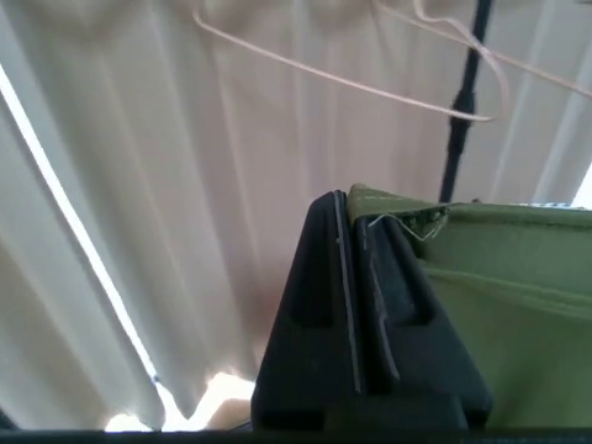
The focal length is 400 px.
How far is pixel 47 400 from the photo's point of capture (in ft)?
2.832

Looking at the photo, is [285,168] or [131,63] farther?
[285,168]

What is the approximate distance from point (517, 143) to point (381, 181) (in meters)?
0.407

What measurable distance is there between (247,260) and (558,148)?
0.905 metres

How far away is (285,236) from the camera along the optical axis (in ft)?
2.740

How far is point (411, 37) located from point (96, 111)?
20.41 inches

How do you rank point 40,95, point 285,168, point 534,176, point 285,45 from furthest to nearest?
point 534,176 → point 285,168 → point 285,45 → point 40,95

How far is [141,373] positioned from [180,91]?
632mm

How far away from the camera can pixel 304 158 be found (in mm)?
719

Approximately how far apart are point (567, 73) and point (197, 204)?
89.3 centimetres

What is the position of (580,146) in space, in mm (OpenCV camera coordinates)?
(824, -221, 1129)

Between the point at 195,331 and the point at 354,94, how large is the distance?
615 millimetres

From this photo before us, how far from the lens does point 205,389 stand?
106.1 centimetres

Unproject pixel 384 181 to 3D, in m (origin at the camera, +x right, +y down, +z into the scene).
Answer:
(0.190, -0.088, 0.870)

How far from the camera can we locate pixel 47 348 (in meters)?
0.813

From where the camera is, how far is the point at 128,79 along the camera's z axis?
56.5 centimetres

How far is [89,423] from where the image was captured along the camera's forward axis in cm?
97.7

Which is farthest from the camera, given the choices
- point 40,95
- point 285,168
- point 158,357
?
point 158,357

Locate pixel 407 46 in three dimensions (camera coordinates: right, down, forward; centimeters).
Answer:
(19.5, -30.9, 69.7)

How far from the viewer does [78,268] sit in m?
0.687

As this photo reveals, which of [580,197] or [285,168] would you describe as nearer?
[285,168]

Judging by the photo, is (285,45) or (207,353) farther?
(207,353)

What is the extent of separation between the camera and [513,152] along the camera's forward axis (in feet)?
3.290
